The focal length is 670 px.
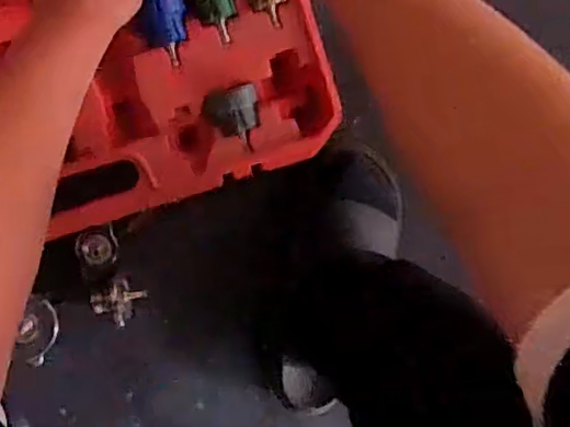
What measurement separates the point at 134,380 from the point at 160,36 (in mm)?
373

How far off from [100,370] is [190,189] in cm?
21.9

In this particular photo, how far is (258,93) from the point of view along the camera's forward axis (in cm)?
69.6

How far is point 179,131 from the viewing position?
2.249ft

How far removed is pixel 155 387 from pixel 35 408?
0.422ft

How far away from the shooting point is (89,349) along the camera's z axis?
717mm

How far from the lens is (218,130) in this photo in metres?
0.696

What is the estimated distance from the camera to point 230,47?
0.682 meters

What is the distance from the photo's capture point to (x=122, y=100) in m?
0.662

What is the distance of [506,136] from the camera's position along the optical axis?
28.9 centimetres

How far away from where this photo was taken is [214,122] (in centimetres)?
69.4

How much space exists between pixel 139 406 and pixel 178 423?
46 mm

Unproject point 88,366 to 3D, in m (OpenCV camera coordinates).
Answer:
(-0.216, 0.162, 0.719)

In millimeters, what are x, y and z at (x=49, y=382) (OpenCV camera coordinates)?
(-251, 176, 699)

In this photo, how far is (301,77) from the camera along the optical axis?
0.708 m

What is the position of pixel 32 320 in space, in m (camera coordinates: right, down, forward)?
(-0.264, 0.110, 0.678)

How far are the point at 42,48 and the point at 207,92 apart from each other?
34.0cm
